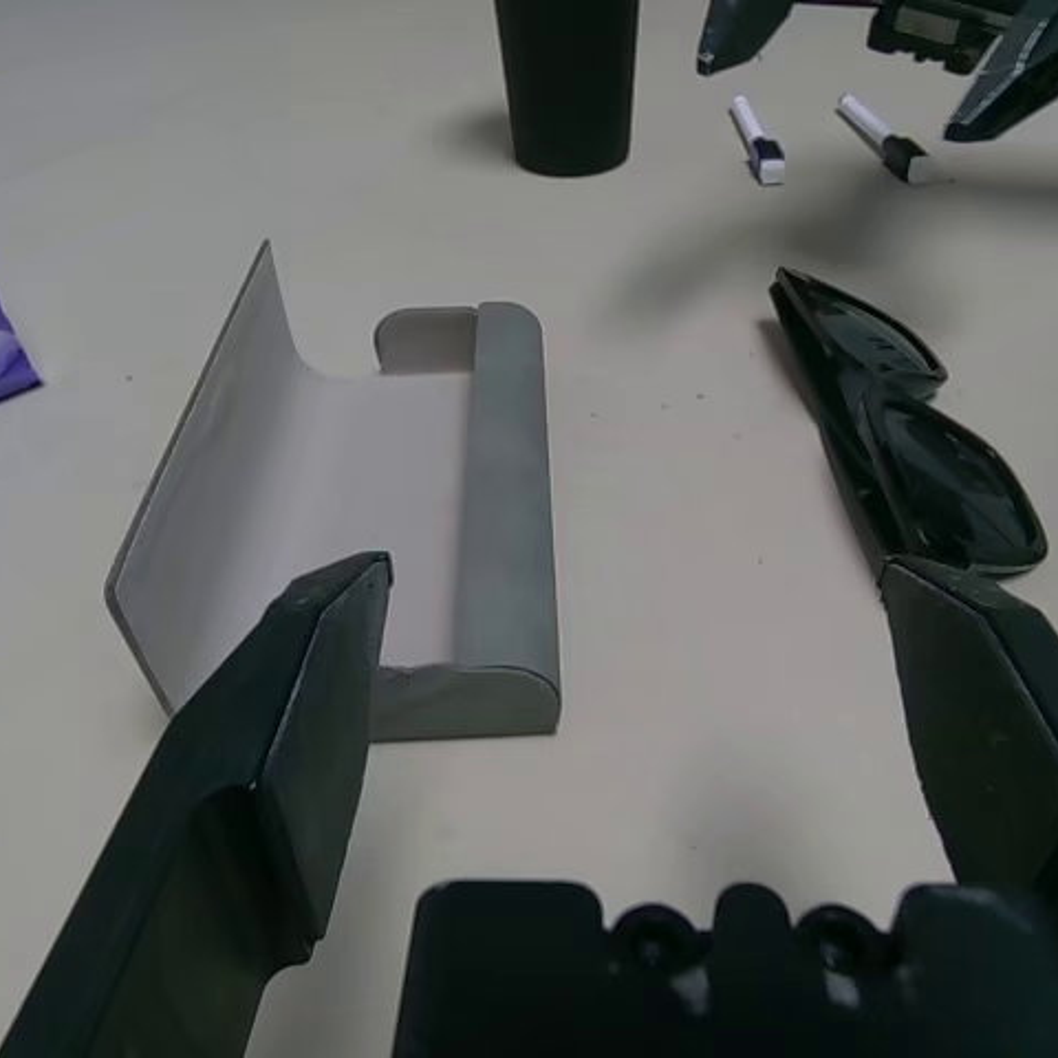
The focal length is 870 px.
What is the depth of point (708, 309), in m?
0.33
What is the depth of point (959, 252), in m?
0.35
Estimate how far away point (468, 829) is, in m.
0.18
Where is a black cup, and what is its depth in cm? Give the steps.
Position in the image: (569, 49)
Edges: (508, 88), (631, 88)
Span in pixels = 631 - 508 = 123 px
True span ≈ 5.9 cm
Depth = focal length * true span / span in pixels = 870 * 5.9 / 123 = 41.7 cm
